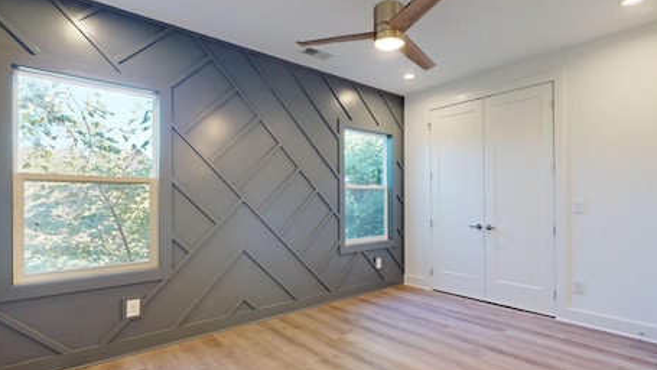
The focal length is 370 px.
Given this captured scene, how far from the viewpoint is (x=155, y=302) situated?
10.1 feet

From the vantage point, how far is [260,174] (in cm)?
375

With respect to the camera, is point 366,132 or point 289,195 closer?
point 289,195

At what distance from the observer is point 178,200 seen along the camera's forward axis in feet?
10.6

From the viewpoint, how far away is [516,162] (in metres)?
3.89

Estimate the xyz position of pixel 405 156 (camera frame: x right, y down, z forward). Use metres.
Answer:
(1.09, -0.39, 5.14)

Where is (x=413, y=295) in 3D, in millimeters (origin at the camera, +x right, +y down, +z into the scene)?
(1069, 1374, 4485)

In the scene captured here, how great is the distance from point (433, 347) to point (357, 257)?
1796 millimetres

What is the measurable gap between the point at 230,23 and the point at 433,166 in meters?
2.91

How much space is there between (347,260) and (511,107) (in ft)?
8.38

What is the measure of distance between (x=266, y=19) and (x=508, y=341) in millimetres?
3327

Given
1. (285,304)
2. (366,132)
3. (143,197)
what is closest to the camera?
(143,197)

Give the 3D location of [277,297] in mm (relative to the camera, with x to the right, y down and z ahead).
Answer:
(-506, 1153, 3803)

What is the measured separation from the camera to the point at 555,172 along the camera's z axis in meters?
3.56

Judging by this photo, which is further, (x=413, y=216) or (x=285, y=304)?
(x=413, y=216)

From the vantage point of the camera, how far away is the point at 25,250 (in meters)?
2.64

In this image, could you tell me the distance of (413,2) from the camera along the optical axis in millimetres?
2051

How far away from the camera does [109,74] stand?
297cm

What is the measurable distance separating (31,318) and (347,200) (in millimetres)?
3086

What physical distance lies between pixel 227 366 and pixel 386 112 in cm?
359

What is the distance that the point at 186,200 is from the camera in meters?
3.26

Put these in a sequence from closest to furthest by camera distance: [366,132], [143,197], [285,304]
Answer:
1. [143,197]
2. [285,304]
3. [366,132]

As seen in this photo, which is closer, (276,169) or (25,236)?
(25,236)
